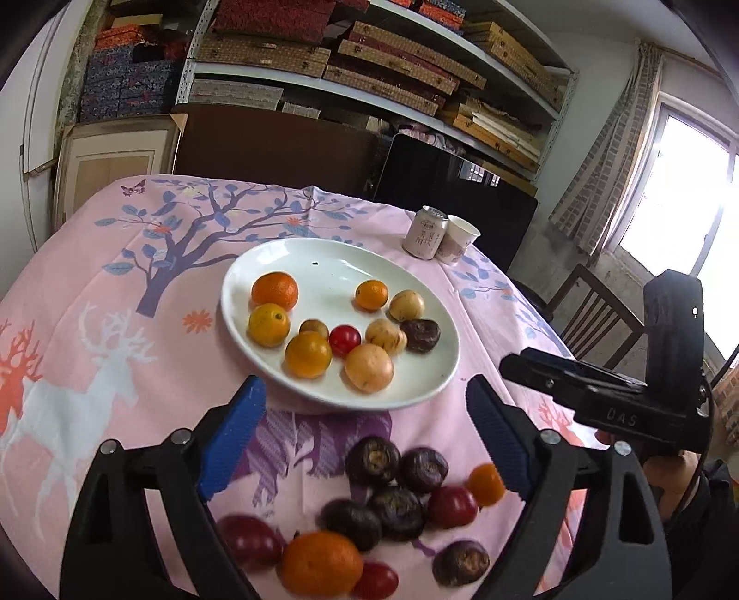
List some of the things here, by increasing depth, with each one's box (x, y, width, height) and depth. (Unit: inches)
- dark brown dried fruit: [319, 499, 63, 53], 5.1 in
- red cherry tomato: [427, 486, 52, 43], 6.0 in
- dark brown dried fruit: [368, 487, 57, 54], 6.0 in
- dark brown dried fruit: [345, 436, 55, 51], 7.0 in
- dark brown dried fruit: [397, 447, 51, 48], 7.1 in
- yellow round fruit: [285, 331, 47, 48], 8.4 in
- yellow round fruit: [248, 303, 43, 45], 8.7 in
- beige round potato: [344, 343, 50, 51], 9.0 in
- red cherry tomato: [328, 324, 33, 34], 9.9 in
- beige round potato: [365, 318, 42, 38], 10.1 in
- dark brown dried fruit: [400, 319, 41, 35], 11.7 in
- beige round potato: [389, 290, 36, 32], 12.6 in
- white oval plate: [221, 238, 239, 172], 14.4 in
- silver beverage can: [402, 206, 46, 54], 19.3 in
- white paper cup: [435, 215, 46, 50], 19.6 in
- brown wooden chair: [546, 264, 98, 105], 28.2 in
- black flat screen television: [374, 134, 164, 138], 44.1 in

